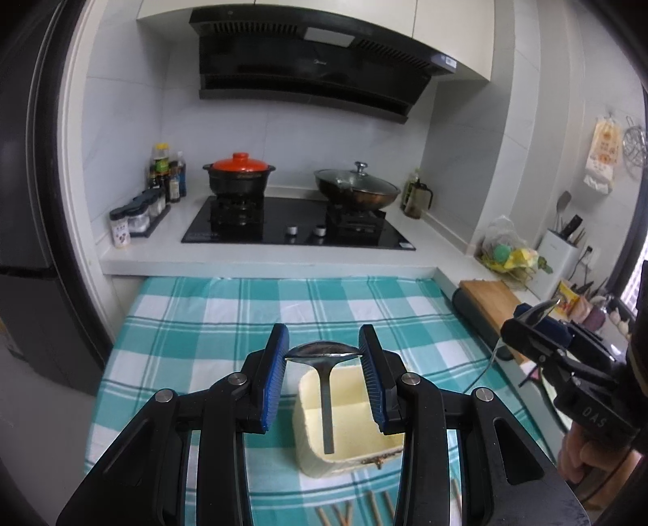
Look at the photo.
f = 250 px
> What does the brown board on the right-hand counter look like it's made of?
Wood
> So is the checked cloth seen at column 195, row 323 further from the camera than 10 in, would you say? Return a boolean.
true
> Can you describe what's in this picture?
A black gripper holds a dark utensil above a kitchen surface, with pots on a stove in the background.
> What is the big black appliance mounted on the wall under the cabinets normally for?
Extracting cooking smoke and steam
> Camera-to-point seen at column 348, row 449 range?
roughly 12.0 in
